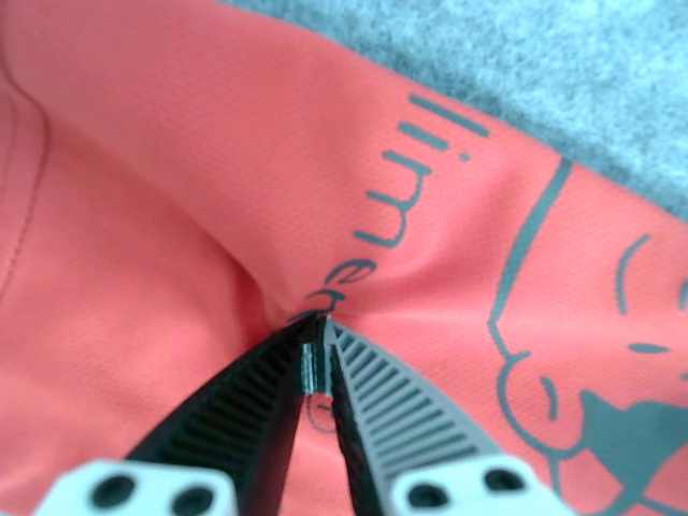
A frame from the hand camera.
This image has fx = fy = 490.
The range from the camera to the point at x=358, y=39 is 0.110 m.
From the lens, the point at x=220, y=102 is about 0.103 m away.
From the camera's viewpoint, the farther of the point at x=664, y=470 and the point at x=226, y=71 is the point at x=664, y=470.
